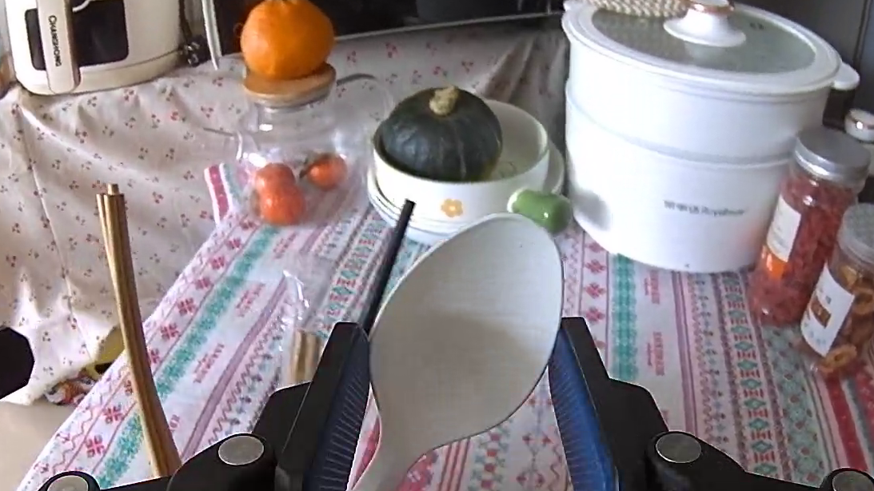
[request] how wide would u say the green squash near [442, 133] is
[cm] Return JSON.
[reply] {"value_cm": 7.6}
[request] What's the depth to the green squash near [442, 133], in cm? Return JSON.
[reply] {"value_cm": 47.5}
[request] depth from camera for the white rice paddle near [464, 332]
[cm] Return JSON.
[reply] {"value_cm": 12.1}
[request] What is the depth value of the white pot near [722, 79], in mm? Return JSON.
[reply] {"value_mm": 363}
